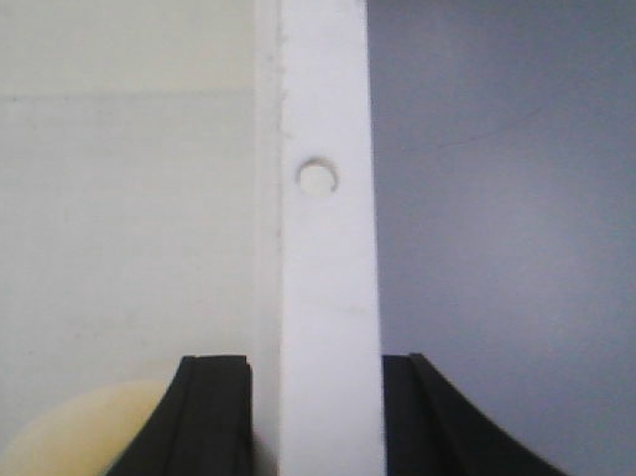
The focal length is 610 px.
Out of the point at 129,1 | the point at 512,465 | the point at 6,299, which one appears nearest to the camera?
the point at 512,465

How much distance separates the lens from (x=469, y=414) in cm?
9.2

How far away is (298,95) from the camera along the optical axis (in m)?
0.093

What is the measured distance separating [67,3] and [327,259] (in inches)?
8.52

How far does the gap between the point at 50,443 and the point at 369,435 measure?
23.5cm

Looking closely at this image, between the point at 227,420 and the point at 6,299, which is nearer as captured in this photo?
the point at 227,420

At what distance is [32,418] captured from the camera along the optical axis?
0.287m

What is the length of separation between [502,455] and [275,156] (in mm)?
52

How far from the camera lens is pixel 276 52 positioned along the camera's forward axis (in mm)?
96

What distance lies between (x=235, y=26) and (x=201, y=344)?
151mm

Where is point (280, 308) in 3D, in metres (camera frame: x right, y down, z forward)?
(-0.005, 0.010, 0.085)

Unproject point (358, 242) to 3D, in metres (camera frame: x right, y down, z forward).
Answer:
(0.006, 0.001, 0.088)

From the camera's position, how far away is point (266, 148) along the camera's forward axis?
95mm

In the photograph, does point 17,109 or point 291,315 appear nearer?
point 291,315

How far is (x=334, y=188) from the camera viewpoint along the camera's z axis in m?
0.090

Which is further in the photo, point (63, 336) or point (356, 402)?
point (63, 336)

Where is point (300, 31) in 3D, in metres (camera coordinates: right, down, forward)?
(-0.003, -0.033, 0.097)

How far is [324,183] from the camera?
3.53 inches

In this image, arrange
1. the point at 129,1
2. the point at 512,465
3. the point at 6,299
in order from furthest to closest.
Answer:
the point at 6,299 > the point at 129,1 > the point at 512,465

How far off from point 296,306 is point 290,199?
0.016 meters

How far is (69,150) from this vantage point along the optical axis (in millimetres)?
331

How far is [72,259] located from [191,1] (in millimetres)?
148

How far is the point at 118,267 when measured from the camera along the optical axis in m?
0.316
